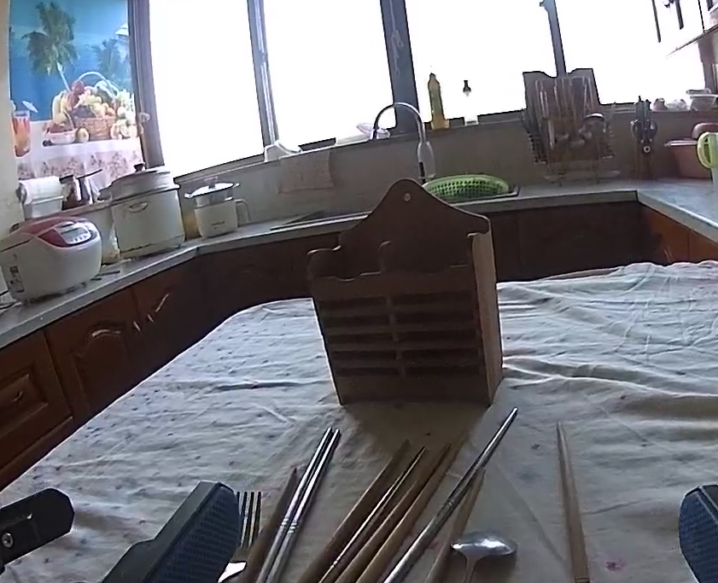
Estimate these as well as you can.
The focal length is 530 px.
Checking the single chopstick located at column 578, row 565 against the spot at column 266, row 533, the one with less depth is the single chopstick located at column 578, row 565.
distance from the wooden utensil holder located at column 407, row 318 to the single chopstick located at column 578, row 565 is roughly 24.2 cm
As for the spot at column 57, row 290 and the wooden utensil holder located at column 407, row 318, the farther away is the spot at column 57, row 290.
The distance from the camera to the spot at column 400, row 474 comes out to 34.1 cm.
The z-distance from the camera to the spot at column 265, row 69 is 229.0 cm.
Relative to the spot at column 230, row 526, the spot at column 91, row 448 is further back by 36.7 cm.
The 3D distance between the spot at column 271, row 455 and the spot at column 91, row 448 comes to 21.8 cm.
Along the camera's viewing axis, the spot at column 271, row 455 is 39.9 cm out.
